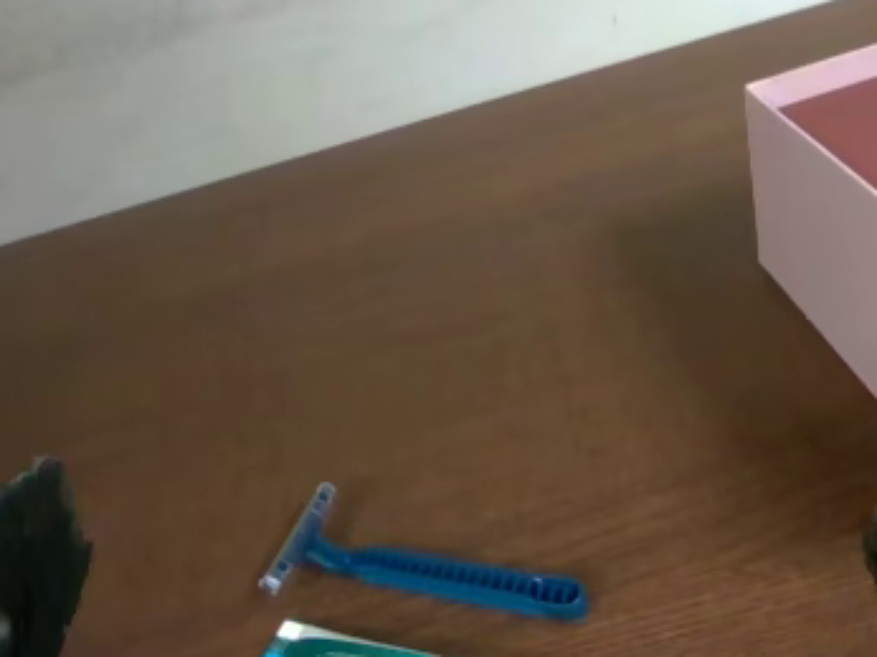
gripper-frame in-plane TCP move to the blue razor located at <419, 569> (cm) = left 2 and down 17
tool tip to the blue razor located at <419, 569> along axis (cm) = 13
